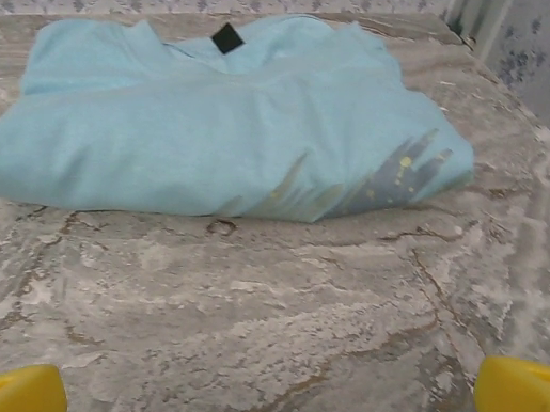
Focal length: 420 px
[request] Along the viewing direction, how far away is the small dark tag seen at (228, 38)? No need to be exact.
[reply] Maybe 268 millimetres.
[request] distance camera the point at (450, 321)
No need to be exact.
[reply] The camera is 181 millimetres from the point at (450, 321).
[request] Compute the depth of the point at (373, 147) in camera coordinates. No need to be exact.
[reply] Somewhere near 203 millimetres.
[request] Compute the depth of the point at (472, 260) in camera coordinates. No need to be exact.
[reply] About 206 millimetres from the camera.
[request] So is the point at (170, 204) further from the camera than 90 millimetres, would you say? Return a boolean.
[reply] True
[request] how far the small dark tag seen at (228, 38) from the point at (170, 204)
No need to be exact.
[reply] My estimate is 128 millimetres.
[request] Tell me the distance between the camera and the point at (37, 133). No need to be exact.
[reply] Around 181 millimetres.
